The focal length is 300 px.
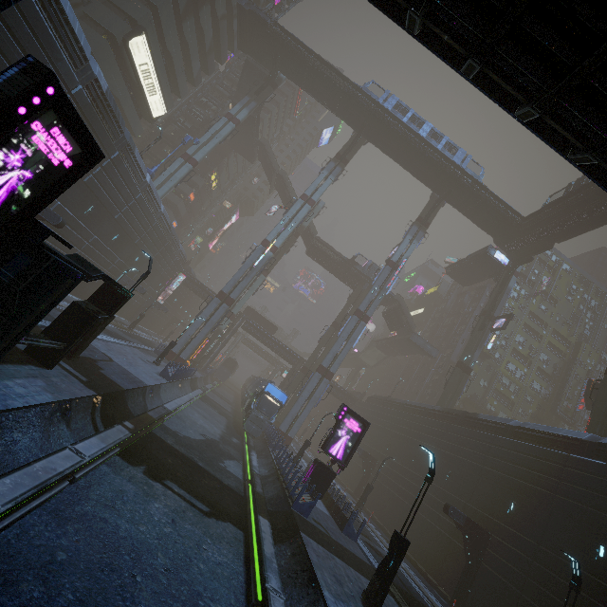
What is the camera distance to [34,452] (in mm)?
7992

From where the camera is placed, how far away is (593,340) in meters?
61.7

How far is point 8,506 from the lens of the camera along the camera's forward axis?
5.39 metres

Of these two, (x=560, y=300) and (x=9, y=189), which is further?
(x=560, y=300)

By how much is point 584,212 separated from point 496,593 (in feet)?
127

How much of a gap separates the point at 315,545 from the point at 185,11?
169ft

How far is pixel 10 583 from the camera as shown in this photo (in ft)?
16.7

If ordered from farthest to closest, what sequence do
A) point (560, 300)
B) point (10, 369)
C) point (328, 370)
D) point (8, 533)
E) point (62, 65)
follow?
point (560, 300) > point (328, 370) > point (62, 65) > point (10, 369) > point (8, 533)

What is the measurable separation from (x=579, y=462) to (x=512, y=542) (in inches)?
265

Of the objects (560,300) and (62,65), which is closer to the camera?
(62,65)

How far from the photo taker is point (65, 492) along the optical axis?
7754mm

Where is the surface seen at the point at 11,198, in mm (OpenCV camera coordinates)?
(-6130, -2203, 6379)

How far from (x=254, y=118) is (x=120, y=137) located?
33.6 m

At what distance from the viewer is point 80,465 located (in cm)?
783

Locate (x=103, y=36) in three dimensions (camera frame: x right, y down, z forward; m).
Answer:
(-20.33, -27.19, 30.91)

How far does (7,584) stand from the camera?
5035 mm

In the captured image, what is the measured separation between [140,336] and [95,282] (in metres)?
9.01

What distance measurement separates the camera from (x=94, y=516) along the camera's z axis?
7668 mm

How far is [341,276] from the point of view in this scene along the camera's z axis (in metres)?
56.3

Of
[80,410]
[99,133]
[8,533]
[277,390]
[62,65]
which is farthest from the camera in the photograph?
[277,390]

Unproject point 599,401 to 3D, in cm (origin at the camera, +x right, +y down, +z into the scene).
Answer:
(2426, 804, 2484)

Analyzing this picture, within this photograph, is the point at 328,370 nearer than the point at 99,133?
No

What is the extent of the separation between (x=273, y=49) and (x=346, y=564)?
182 feet
